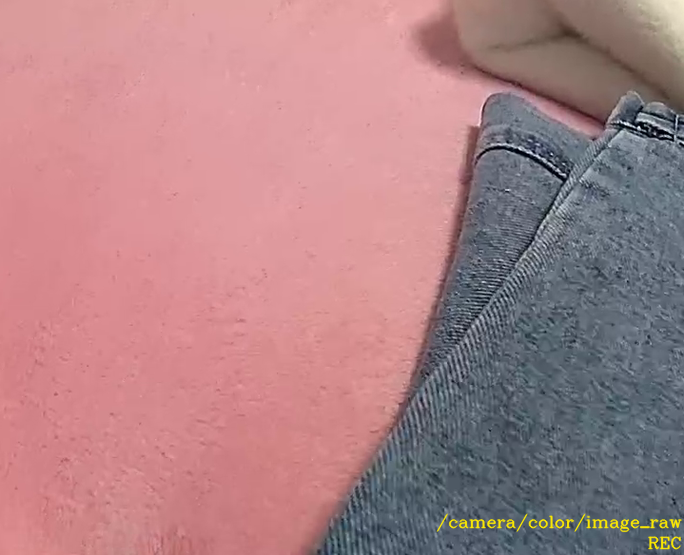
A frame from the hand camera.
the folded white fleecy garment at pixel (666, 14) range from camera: 200mm
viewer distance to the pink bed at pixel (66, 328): 129mm
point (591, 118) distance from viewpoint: 226mm
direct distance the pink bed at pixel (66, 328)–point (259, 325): 47mm
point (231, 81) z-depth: 210mm
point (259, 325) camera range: 133mm
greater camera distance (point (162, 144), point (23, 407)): point (162, 144)
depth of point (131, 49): 231mm
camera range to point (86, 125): 189mm
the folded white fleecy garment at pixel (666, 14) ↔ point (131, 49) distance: 221mm
